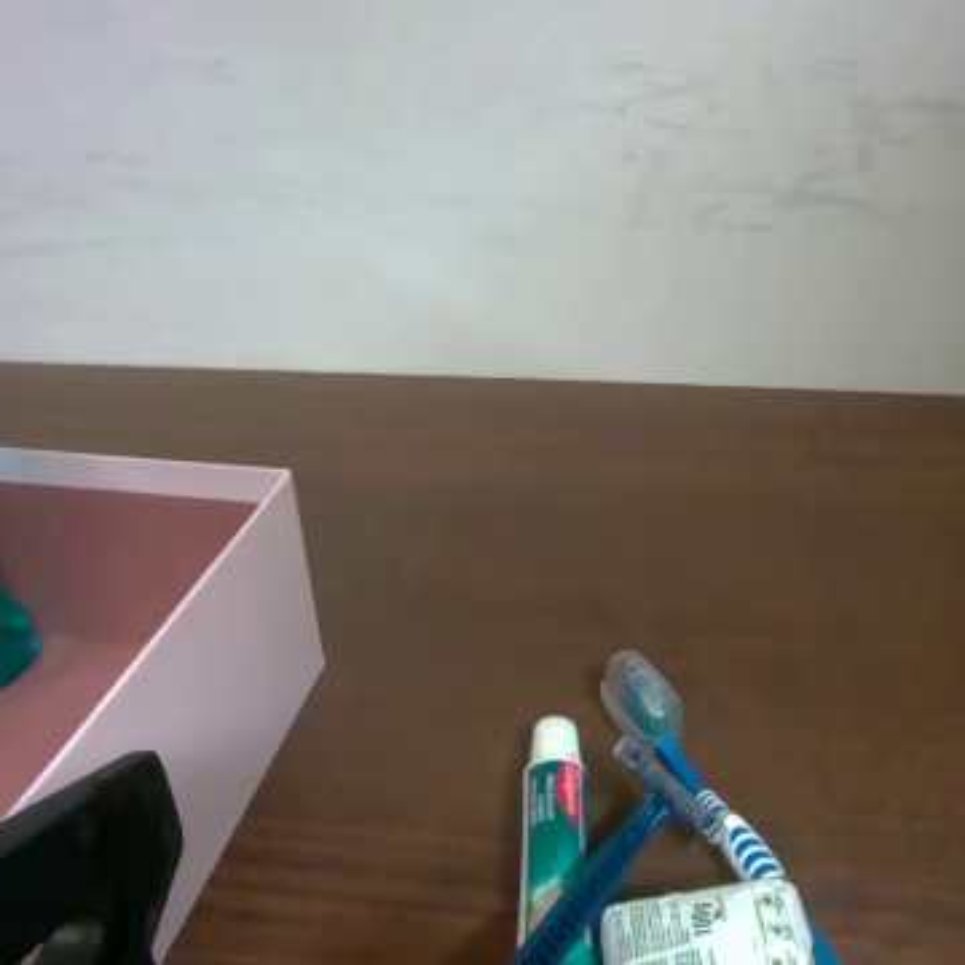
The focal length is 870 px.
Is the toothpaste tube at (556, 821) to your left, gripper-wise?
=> Yes.
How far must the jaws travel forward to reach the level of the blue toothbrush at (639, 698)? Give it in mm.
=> About 187 millimeters.
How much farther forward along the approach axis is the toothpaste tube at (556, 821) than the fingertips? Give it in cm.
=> Around 12.8 centimeters forward.
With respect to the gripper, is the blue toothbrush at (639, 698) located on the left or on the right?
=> Pretty sure it's right.
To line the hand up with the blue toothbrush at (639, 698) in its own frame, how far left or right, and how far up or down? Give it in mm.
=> Move the gripper 16 millimeters right and 135 millimeters down.
